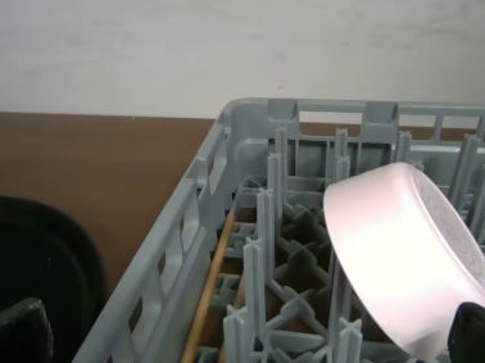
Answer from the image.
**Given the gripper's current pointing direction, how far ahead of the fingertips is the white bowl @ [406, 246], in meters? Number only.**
0.106

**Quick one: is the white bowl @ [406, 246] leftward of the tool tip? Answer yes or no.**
no

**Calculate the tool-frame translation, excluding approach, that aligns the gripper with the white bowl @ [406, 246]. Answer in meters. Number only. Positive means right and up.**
(0.082, -0.053)

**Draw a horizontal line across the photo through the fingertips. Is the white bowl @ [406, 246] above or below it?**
above

